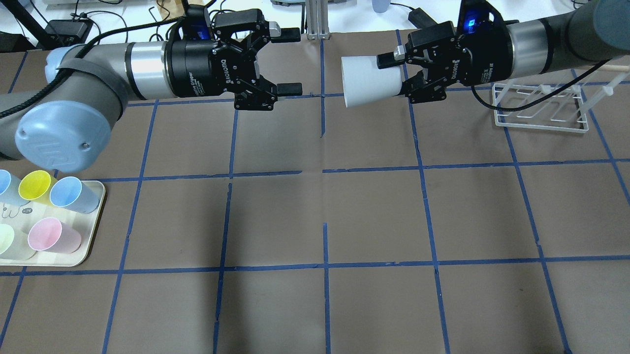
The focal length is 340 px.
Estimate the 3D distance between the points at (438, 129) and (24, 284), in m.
1.081
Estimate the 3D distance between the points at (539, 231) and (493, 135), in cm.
26.1
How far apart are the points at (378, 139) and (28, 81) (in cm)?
109.6
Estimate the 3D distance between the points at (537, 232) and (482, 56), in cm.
52.5
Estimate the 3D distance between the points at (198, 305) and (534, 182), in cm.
84.3
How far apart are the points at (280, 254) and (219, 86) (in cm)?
45.7
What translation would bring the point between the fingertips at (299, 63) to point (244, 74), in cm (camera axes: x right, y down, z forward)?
-7.6, 1.7, -0.5
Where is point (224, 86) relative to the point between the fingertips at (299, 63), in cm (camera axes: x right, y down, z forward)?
-10.7, 3.0, 0.7
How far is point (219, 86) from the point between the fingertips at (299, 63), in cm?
11.5
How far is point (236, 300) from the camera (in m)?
0.767
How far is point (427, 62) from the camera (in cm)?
48.0
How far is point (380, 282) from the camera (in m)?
0.765
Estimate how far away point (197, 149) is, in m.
0.936
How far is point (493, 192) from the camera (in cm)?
83.5
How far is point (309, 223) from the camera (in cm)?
82.9
